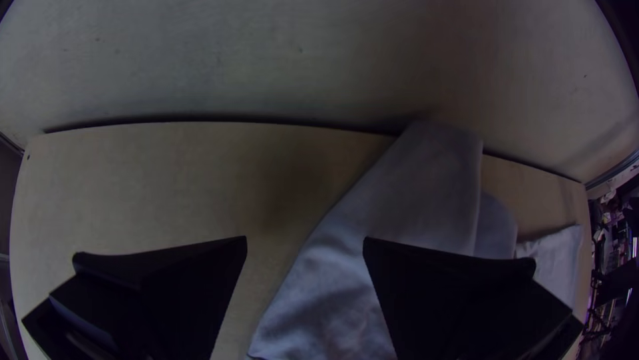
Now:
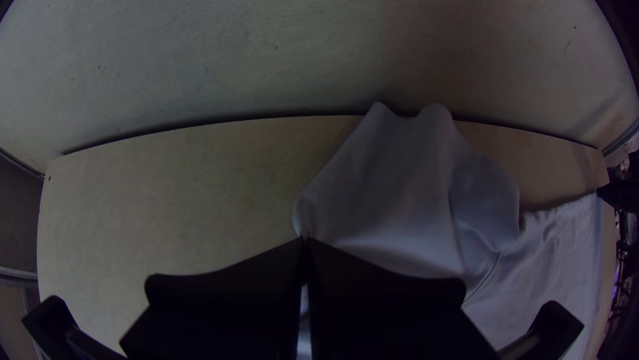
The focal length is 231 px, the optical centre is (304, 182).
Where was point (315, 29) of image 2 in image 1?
[347, 38]
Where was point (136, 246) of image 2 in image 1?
[118, 248]
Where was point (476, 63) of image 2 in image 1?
[488, 96]
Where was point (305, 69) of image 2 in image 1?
[324, 78]
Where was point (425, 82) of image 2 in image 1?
[436, 108]
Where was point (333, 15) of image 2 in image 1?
[369, 27]
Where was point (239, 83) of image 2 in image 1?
[250, 81]
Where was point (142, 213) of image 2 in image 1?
[126, 211]
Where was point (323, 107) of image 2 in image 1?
[331, 118]
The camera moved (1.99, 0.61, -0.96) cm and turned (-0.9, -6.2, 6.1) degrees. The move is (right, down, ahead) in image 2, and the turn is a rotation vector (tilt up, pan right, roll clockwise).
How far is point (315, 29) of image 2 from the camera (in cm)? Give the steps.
In image 1: (347, 38)
Lens distortion: too large to triangulate
Estimated depth ≈ 11.4 cm
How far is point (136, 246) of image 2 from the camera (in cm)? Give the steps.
In image 1: (118, 248)
Lens distortion: too large to triangulate
Estimated depth ≈ 13.2 cm
